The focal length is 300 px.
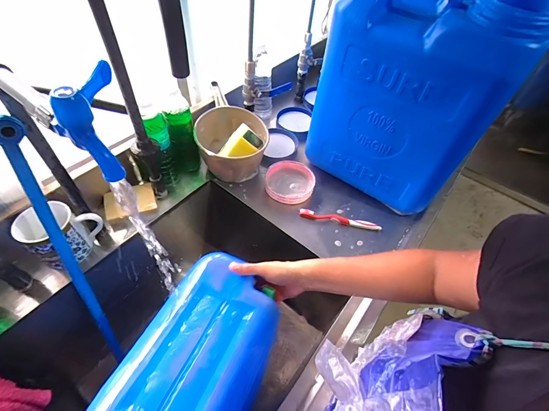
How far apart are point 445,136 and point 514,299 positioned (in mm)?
382

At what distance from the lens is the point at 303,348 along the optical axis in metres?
0.830

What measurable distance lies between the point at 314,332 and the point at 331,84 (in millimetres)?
668

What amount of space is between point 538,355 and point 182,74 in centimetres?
38.9

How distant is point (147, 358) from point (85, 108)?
0.313 m

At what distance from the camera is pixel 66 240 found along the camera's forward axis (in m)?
0.522

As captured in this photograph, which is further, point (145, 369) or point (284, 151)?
point (284, 151)

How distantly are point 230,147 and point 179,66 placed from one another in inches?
13.29

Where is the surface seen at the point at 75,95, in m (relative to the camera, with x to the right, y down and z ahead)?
(-0.170, -0.093, 0.252)

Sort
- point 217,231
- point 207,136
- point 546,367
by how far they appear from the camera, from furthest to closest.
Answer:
point 217,231 > point 207,136 > point 546,367

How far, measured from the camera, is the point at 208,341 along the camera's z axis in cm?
40.7

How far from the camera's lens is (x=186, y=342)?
1.332ft

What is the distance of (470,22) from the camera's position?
0.426m

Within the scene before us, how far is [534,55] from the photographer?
417mm

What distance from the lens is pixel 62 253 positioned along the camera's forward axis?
0.512 meters

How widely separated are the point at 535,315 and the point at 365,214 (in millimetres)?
497

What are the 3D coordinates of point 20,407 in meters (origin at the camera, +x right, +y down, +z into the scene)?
(-0.370, 0.296, 0.432)

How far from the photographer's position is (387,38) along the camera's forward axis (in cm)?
48.3

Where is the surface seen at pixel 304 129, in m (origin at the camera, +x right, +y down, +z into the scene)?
(0.086, -0.222, 0.858)

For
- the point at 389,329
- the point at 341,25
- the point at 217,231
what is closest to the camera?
the point at 389,329

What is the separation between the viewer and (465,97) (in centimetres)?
46.8

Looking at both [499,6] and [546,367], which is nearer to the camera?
[546,367]

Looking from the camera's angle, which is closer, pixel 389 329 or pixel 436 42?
pixel 389 329
